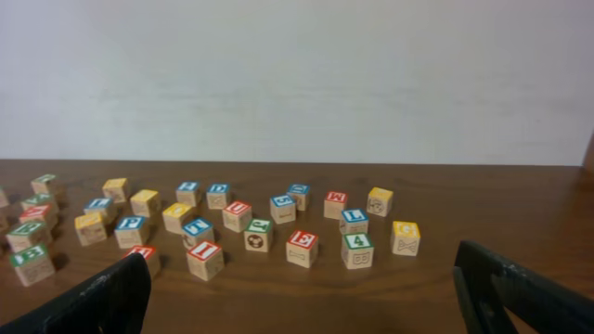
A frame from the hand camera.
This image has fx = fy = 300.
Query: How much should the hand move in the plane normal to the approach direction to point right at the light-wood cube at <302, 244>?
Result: 0.8 cm right, 16.2 cm down
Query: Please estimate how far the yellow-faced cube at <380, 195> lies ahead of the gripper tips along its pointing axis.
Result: 32.7 cm
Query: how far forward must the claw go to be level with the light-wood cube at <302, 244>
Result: 21.4 cm
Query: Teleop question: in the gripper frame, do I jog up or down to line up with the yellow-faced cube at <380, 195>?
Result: down
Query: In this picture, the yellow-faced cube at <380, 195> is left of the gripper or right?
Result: right
